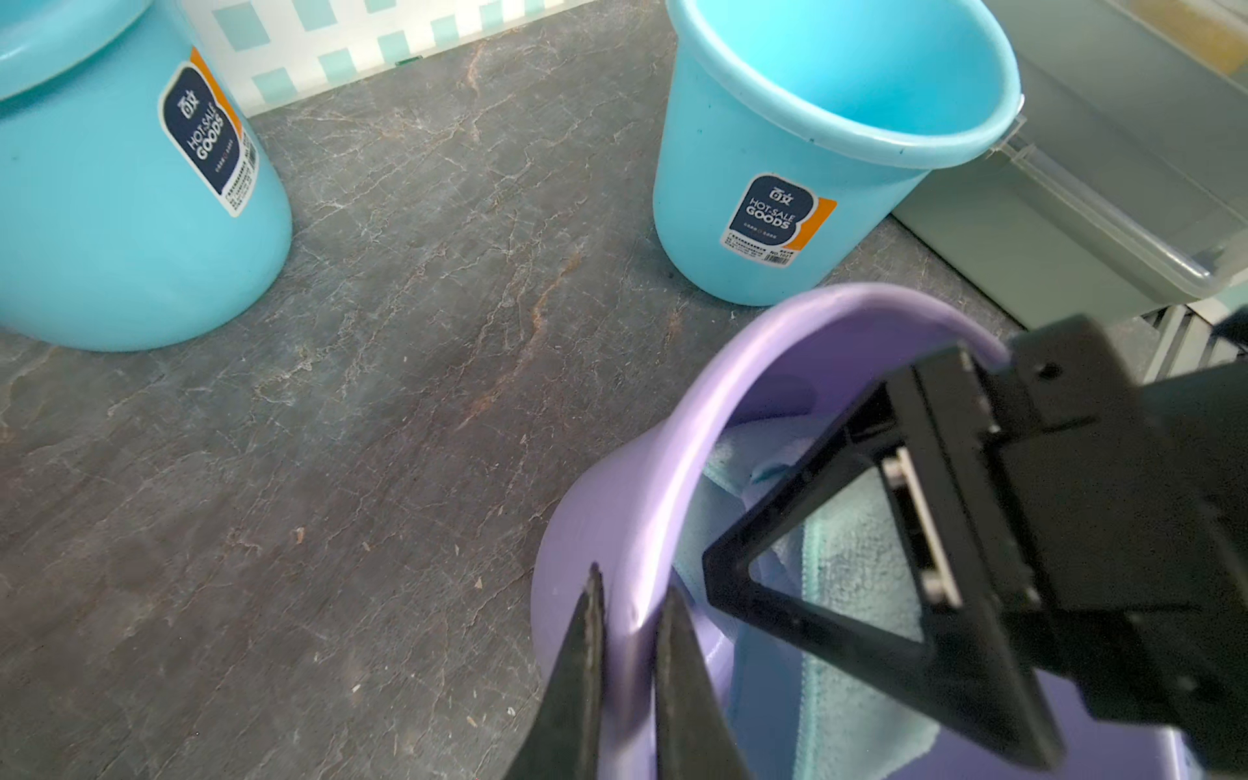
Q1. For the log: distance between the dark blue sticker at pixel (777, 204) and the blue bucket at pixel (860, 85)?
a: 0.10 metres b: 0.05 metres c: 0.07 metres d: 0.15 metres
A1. d

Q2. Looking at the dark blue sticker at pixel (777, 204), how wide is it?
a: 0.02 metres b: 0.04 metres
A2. b

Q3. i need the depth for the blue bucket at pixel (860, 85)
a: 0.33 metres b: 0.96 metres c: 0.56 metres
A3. a

